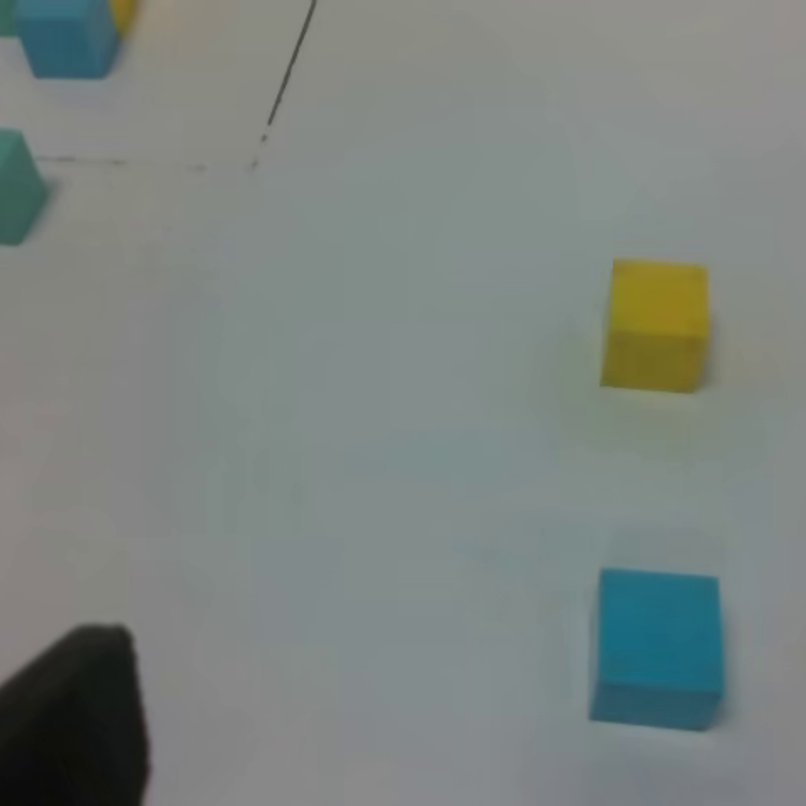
(1) To put the blue cube at <655, 645> dead centre, is aiming the camera a bit more to the left the correct fix?
Solution: No
(2) If a spotlight crossed the photo starting at the right edge, would it light the yellow cube at <655, 324> after or before lighting the centre?
Solution: Before
(3) Would shifting the gripper slightly leftward, as seen by the camera, bring it nearer to the yellow cube at <655, 324>?
Solution: No
